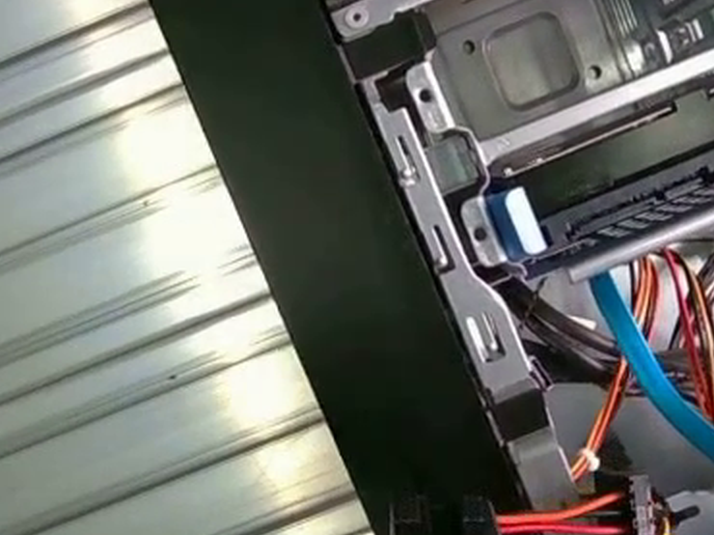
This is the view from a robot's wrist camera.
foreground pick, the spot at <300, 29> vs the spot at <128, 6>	the spot at <300, 29>
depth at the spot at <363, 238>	173 mm
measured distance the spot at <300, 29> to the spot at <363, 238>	49 mm
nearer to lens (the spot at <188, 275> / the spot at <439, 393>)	the spot at <439, 393>
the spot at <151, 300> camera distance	355 mm
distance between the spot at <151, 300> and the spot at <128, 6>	132 mm
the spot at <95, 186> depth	351 mm
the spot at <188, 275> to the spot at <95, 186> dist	58 mm
